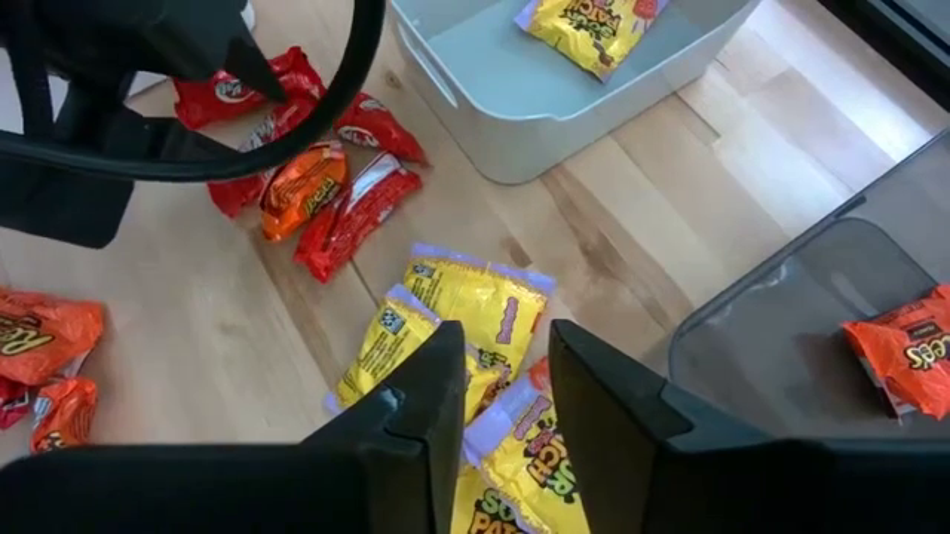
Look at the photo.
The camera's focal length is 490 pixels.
**Question:** Suppose the orange candy packet near (67, 398) gets nudged to the left in the picture; would it end up more centred?
a) yes
b) no
**Answer:** b) no

**Question:** Suppose a bug flipped the camera feed horizontally. Would the yellow packet near (595, 28) then show up to the right or left of the orange candy packet near (67, 398)?
a) left
b) right
**Answer:** a) left

